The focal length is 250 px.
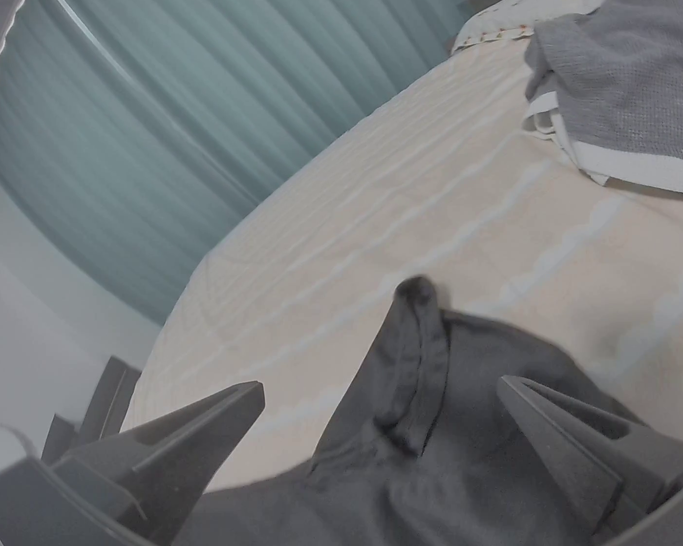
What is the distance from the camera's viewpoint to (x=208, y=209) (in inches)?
56.71

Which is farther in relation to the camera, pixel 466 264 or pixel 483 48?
pixel 483 48

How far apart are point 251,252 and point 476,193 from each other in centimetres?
55.5

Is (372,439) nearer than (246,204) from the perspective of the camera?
Yes

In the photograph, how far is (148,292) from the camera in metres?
1.866

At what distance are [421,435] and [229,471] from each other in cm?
21.4

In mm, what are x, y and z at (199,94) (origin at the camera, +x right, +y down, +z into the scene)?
(-749, -881, 1028)

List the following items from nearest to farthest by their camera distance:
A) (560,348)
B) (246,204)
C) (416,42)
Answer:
(560,348), (416,42), (246,204)

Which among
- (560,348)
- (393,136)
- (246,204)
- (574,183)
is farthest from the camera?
(246,204)

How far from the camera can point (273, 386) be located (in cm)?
25.0

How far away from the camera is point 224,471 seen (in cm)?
22.0

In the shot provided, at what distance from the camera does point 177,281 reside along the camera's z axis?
5.926 feet

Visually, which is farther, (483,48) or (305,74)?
(305,74)

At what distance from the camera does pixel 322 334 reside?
24.9 cm

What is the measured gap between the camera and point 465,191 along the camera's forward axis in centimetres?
23.0

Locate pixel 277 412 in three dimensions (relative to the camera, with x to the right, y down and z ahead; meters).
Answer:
(-0.063, 0.132, 0.224)

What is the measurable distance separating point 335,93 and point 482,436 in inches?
54.04

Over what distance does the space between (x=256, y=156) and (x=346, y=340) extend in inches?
52.59

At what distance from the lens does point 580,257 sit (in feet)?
0.383

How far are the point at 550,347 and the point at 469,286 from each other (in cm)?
7.2

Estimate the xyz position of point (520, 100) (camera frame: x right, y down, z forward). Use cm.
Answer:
(24.4, -24.0, 25.2)

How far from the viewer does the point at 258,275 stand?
49.0cm

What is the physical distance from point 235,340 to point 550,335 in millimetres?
392
